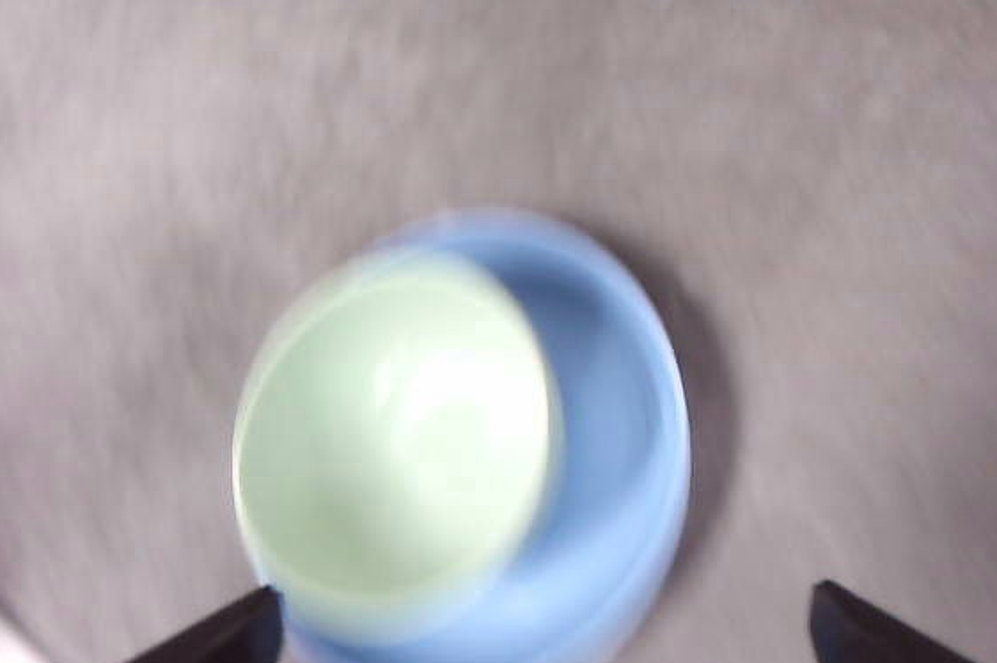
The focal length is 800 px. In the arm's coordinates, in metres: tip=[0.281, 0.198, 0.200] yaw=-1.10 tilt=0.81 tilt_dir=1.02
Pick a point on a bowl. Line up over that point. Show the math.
Bowl: pixel (394, 460)
Where the gripper would land: (787, 641)
Error right in the picture: about -0.152 m
Error up in the picture: about 0.073 m
Picture right, in the arm's axes = (cos(yaw), sin(yaw)) = (cos(-1.10), sin(-1.10)) = (0.454, -0.891)
Picture up, in the arm's axes = (-sin(yaw), cos(yaw)) = (0.891, 0.454)
Move = error right * picture right + error up * picture up = -0.152 * (0.454, -0.891) + 0.073 * (0.891, 0.454) = (-0.004, 0.169) m
New position = tip + move = (0.281, 0.198) + (-0.004, 0.169) = (0.277, 0.367) m
Length of the move = sqrt((-0.004)^2 + 0.169^2) = 0.169 m
Lined up before moving (within 0.02 m)? 0.169 >= 0.02, so no
